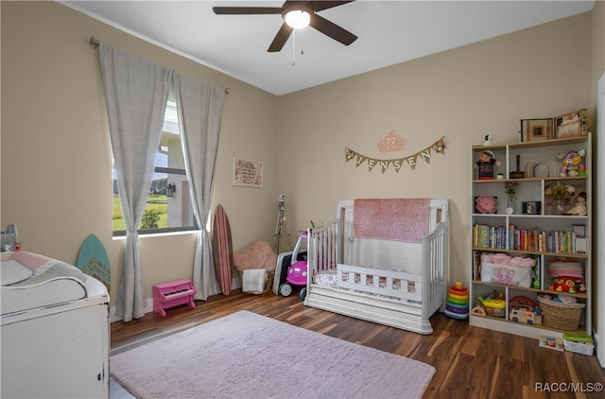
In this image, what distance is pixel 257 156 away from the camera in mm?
4211

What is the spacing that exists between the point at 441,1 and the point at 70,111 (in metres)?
3.08

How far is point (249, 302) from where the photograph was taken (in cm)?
339

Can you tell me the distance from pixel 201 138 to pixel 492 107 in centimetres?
297

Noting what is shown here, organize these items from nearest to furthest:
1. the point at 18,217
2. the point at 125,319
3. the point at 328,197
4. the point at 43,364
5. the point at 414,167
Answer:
the point at 43,364 < the point at 18,217 < the point at 125,319 < the point at 414,167 < the point at 328,197

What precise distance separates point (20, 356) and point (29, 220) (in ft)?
5.91

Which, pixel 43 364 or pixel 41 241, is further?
pixel 41 241

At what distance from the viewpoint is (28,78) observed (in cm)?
232

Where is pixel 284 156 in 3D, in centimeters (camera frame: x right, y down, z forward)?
(-26, -62, 448)

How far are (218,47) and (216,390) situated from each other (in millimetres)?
2984

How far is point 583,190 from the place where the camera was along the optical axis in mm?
2494

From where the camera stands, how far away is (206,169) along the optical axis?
3482 mm

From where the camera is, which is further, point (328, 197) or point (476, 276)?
point (328, 197)

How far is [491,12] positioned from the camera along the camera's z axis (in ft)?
8.39

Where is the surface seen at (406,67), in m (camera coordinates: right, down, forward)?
(1.14, -1.45, 3.44)

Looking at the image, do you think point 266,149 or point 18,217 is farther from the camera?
point 266,149

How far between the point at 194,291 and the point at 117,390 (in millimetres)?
1420

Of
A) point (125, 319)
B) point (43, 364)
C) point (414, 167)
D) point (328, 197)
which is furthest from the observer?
point (328, 197)

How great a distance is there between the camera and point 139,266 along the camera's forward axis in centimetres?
287

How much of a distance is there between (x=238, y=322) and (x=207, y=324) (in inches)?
10.5

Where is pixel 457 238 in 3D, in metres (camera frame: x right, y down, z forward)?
(1.54, 0.39, 3.10)

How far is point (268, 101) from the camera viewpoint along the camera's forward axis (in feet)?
14.5

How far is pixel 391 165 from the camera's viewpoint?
3.51m
